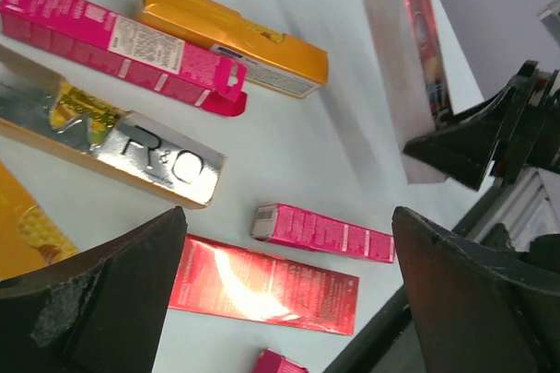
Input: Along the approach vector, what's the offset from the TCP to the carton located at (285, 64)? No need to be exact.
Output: 9 in
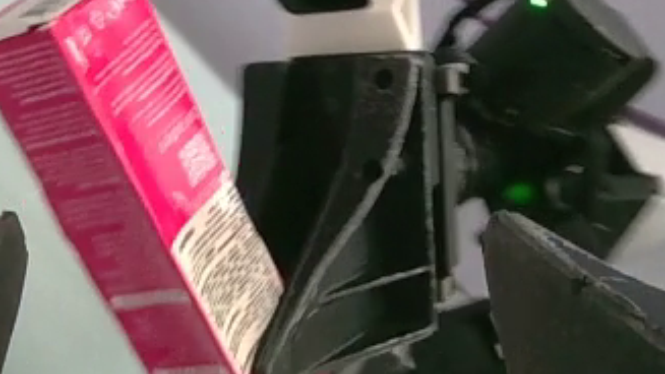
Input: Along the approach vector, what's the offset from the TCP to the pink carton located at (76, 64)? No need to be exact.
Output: 2 in
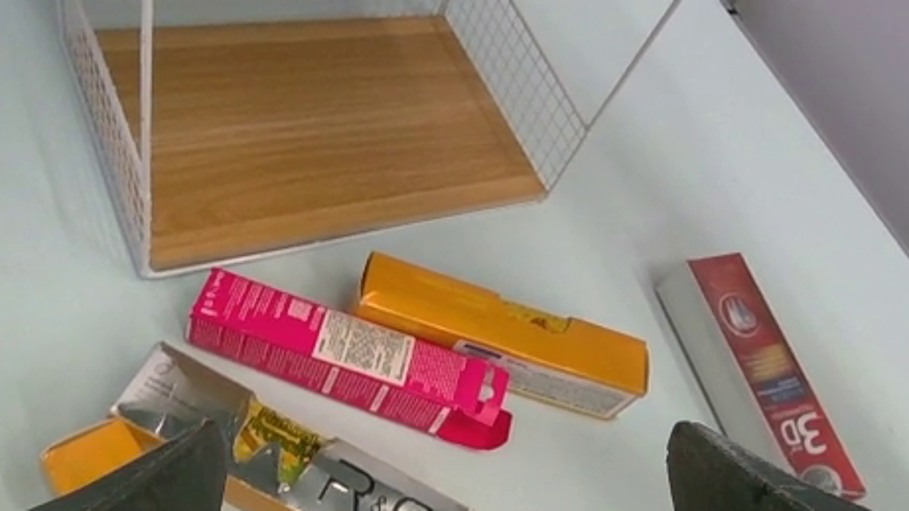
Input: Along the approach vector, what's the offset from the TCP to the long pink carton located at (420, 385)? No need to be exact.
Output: 7 in
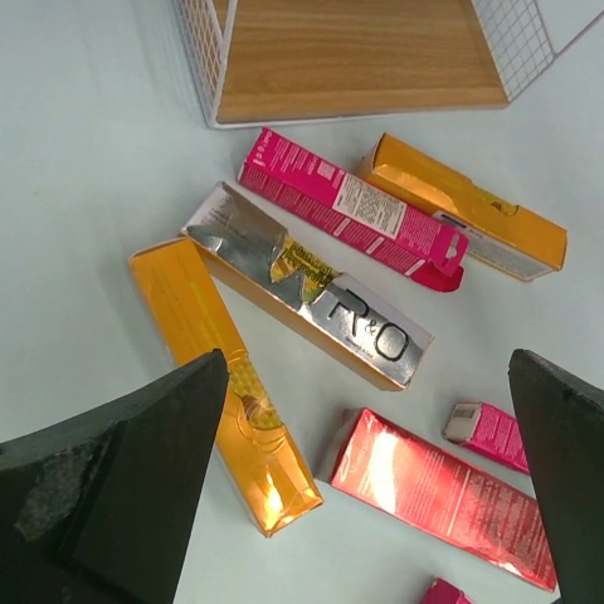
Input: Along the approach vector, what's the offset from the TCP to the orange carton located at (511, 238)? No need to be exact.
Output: 9 in
